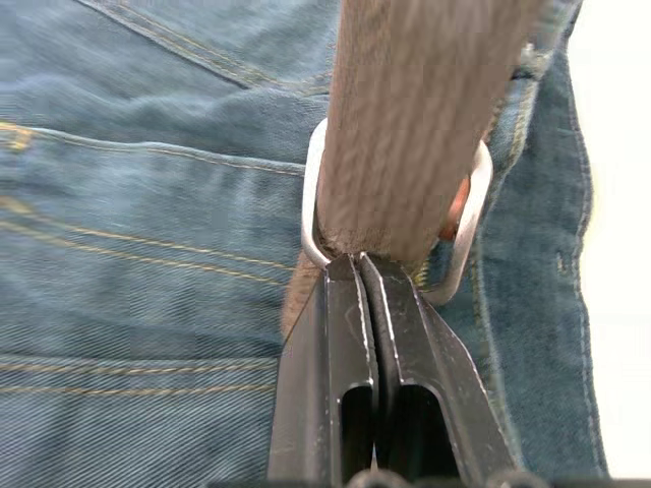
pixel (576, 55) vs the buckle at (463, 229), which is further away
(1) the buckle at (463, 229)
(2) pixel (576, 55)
2
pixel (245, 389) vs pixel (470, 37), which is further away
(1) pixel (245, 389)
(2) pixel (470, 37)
1
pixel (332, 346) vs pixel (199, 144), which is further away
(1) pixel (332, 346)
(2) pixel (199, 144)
2
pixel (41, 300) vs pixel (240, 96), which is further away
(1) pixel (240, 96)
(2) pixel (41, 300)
1
